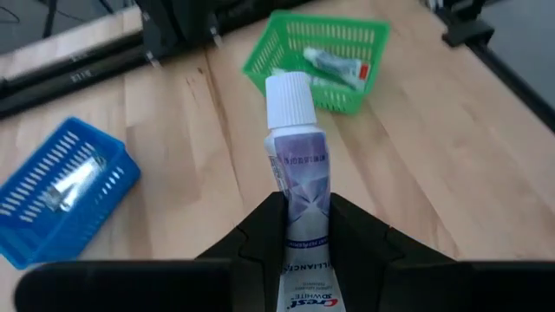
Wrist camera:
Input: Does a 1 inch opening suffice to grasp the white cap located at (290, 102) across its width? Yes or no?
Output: yes
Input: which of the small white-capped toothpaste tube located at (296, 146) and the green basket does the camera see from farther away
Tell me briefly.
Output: The green basket.
